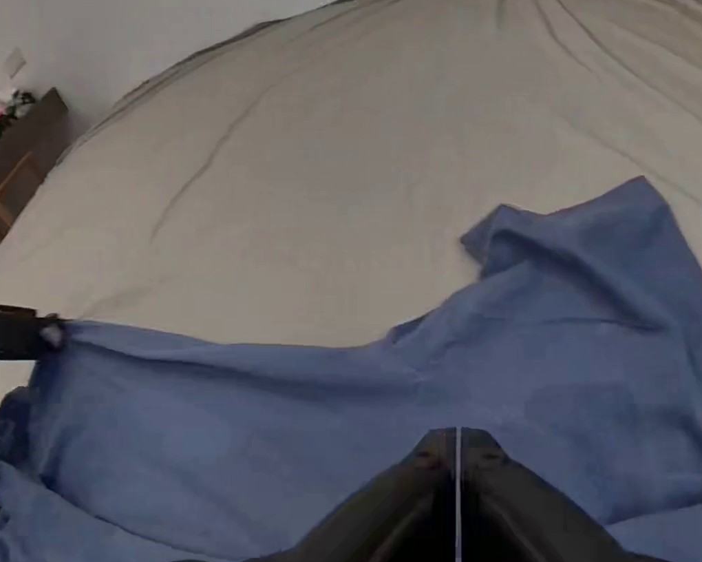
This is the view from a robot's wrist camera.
Judging from the image, how far is the spot at (674,429) from the spot at (386,206)?
a) 25.7 cm
b) 3.5 cm
c) 13.2 cm
d) 6.8 cm

a

What's the as-the-crow-flies distance from the spot at (264,327) to the spot at (623,190)?
a) 59.5 cm
b) 28.0 cm
c) 40.8 cm

b

distance from camera to the spot at (674,429)?
a) 43.8 cm
b) 13.5 cm
c) 78.9 cm
d) 24.3 cm

b

distance from camera to the spot at (386,206)?
a) 31.4 cm
b) 14.5 cm
c) 68.1 cm

a

The spot at (399,395) or the spot at (264,327): which one is nearer the camera?
a) the spot at (264,327)
b) the spot at (399,395)

b

What distance is there between the spot at (647,368) and the spot at (399,395)?
a) 13.6 cm
b) 9.5 cm
c) 28.0 cm
d) 19.5 cm

a

